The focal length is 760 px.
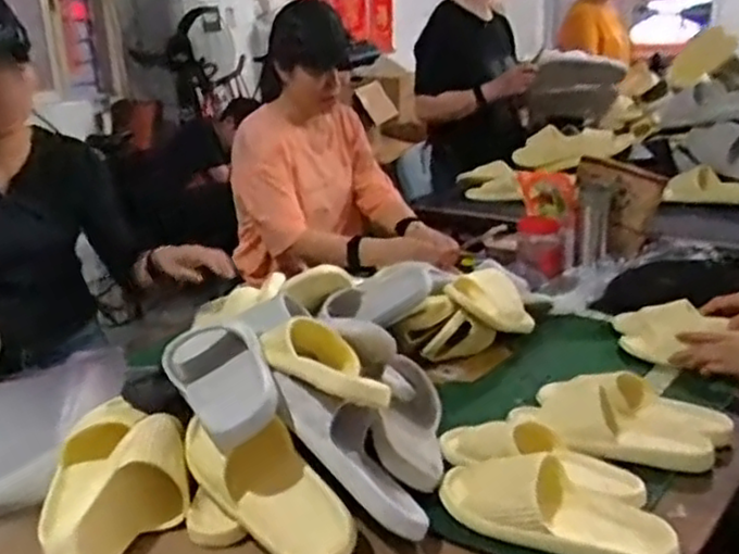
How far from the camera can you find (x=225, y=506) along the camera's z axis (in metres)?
0.837

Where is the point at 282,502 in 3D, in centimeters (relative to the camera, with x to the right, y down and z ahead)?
(-9.5, 24.5, 81.5)

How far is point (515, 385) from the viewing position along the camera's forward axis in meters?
1.194

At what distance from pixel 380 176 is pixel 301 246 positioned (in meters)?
0.353

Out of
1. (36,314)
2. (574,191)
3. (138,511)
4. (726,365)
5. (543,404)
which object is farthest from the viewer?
(574,191)

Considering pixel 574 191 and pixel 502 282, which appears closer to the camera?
pixel 502 282

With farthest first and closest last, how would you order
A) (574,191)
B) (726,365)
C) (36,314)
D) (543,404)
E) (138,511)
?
(574,191) → (36,314) → (726,365) → (543,404) → (138,511)

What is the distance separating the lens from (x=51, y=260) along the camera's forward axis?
62.53 inches

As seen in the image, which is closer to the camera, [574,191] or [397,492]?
[397,492]

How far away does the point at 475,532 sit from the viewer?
0.811 m

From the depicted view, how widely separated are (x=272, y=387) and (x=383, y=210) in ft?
4.102

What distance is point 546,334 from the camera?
1.404m

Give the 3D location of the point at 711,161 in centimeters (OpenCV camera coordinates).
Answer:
(96.2, -32.5, 219.0)

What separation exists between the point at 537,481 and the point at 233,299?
2.332 feet

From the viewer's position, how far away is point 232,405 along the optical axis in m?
0.829

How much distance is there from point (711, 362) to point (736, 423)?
0.173 m

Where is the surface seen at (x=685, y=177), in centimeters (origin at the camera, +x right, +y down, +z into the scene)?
(91.1, -28.6, 224.1)

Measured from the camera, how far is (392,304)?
4.176ft

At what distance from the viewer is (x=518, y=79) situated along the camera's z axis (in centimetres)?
236.5

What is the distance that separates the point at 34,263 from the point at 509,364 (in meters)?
0.987

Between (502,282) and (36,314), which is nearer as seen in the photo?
(502,282)

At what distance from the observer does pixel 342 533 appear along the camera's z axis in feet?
2.589

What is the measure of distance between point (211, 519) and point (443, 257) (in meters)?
1.067
